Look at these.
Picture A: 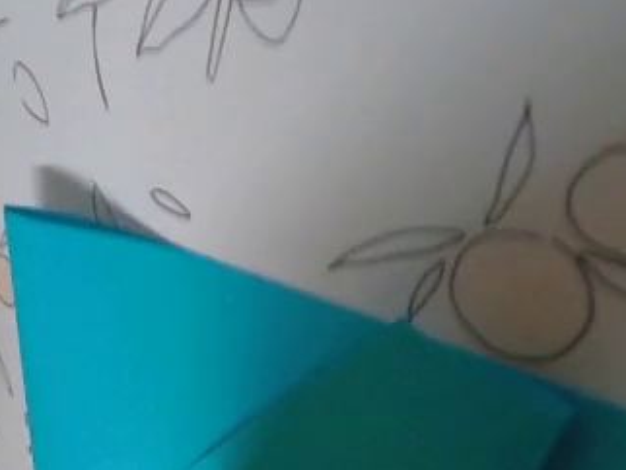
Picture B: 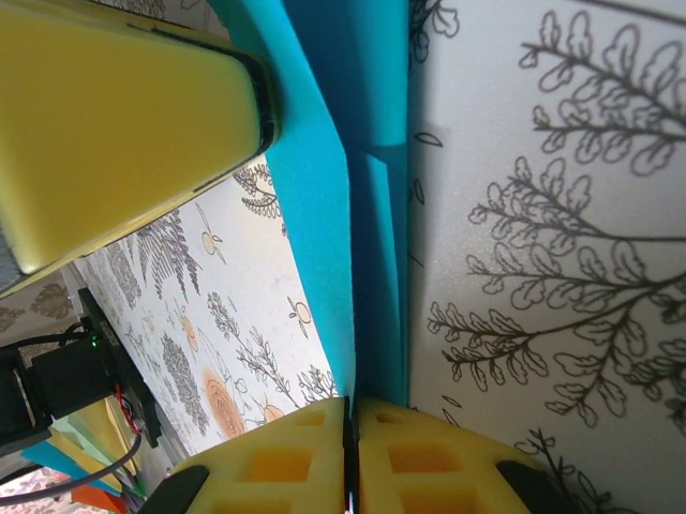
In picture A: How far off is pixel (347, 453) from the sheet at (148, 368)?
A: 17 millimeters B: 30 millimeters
B
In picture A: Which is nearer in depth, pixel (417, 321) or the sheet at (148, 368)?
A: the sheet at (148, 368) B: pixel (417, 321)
B
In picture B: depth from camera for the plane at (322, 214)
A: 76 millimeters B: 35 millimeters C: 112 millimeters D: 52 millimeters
A
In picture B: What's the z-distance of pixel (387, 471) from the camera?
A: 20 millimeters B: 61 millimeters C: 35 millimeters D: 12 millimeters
B
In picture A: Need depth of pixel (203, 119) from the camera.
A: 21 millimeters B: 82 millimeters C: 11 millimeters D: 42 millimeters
B
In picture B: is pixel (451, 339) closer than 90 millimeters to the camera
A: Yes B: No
A
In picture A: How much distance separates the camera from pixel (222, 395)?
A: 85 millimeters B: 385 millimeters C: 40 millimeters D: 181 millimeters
A
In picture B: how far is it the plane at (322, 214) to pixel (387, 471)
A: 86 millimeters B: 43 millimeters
B
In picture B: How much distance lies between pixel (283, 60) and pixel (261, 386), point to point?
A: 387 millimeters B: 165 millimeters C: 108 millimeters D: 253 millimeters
C
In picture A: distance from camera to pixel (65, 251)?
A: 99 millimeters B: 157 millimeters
A
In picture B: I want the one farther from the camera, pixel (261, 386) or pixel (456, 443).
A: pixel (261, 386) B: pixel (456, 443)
A
